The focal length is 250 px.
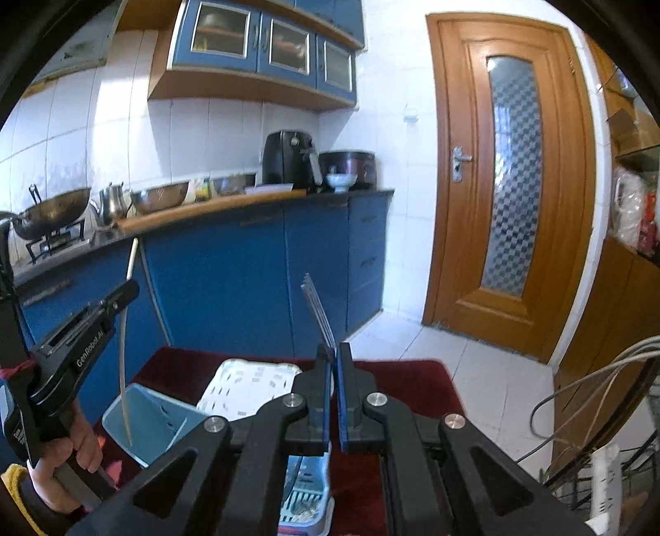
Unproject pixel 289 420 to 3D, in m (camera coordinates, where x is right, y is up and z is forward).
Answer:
(-0.013, -0.042, 0.070)

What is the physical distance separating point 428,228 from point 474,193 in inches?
13.31

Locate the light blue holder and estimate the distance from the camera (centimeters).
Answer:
[152,419], 18.2 centimeters

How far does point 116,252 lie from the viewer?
42.7cm

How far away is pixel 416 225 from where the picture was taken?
1.357 meters

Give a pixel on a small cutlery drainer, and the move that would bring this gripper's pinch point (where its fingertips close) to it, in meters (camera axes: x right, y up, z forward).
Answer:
(305, 495), offset (-0.029, -0.186, 0.070)

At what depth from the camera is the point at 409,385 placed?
1.199ft

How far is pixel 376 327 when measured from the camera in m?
1.535

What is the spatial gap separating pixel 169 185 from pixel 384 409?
0.789m

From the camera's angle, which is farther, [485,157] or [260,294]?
[485,157]

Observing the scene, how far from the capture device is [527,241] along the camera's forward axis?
982 millimetres

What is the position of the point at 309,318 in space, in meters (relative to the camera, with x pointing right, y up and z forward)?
(-0.093, -0.139, 1.090)

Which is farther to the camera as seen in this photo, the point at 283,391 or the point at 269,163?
the point at 269,163

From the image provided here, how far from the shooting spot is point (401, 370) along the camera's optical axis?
0.398 meters

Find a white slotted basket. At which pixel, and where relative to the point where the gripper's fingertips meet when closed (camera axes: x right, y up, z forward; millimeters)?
(247, 385), offset (-97, -78, 134)

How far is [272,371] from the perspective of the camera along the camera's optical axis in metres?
0.286

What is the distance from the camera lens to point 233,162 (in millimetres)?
1108

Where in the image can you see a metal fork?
(317, 306)

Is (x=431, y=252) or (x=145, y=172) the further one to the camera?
(x=431, y=252)

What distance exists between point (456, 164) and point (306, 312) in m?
1.049

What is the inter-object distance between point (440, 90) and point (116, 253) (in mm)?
1526

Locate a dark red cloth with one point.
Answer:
[404, 384]

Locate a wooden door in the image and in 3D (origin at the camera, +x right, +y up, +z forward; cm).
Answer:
(507, 176), at (86.8, 53.9, 93.9)
